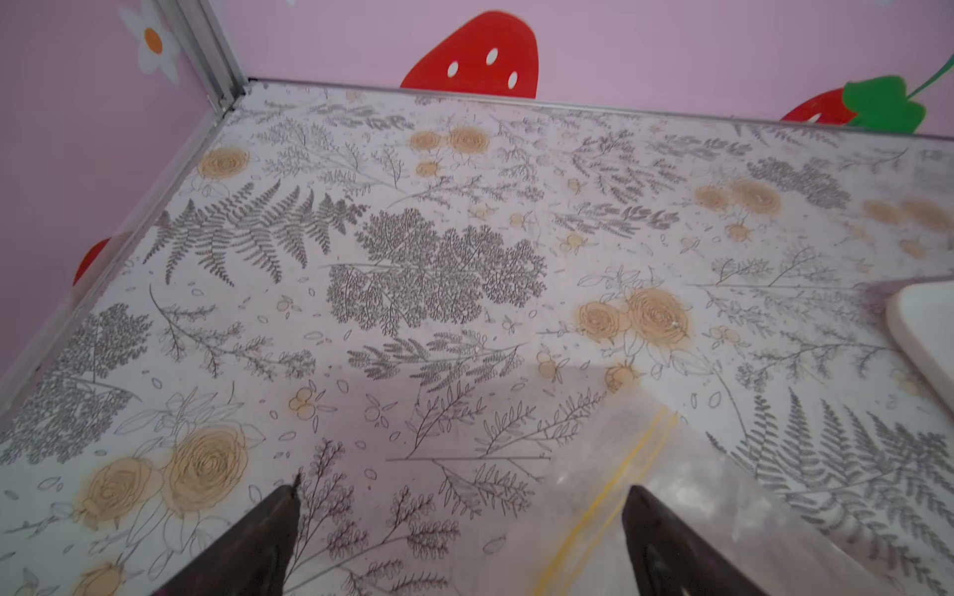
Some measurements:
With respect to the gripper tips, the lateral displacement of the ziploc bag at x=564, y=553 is 4.7 cm to the right.
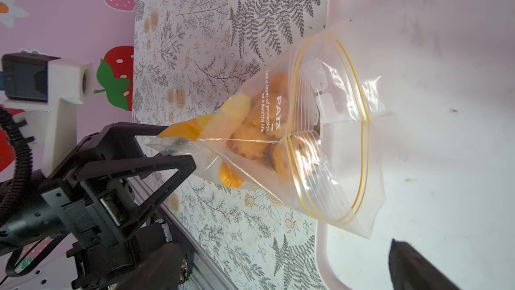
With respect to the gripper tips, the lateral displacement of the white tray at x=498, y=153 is 14.6 cm to the right.
